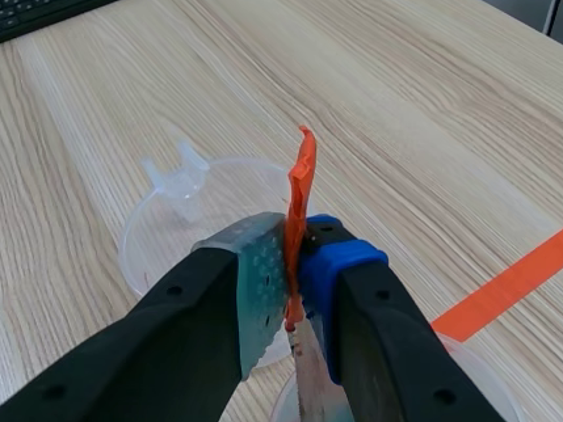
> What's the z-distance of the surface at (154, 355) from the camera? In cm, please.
7.7 centimeters.
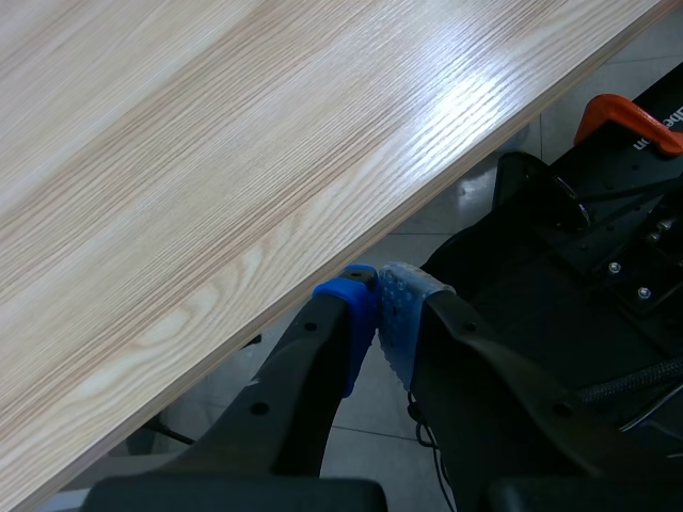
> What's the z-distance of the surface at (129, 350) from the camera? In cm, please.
23.1 centimeters.
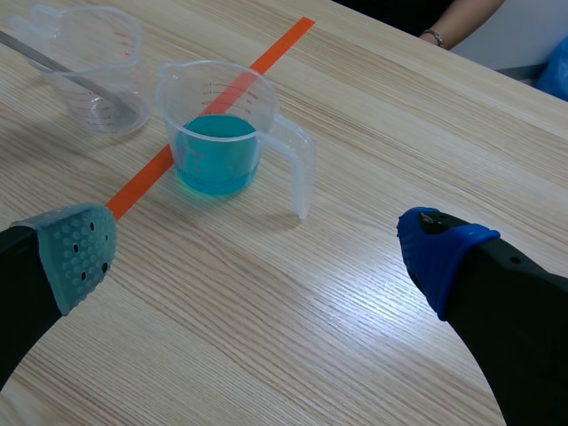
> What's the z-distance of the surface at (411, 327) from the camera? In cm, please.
28.8 centimeters.
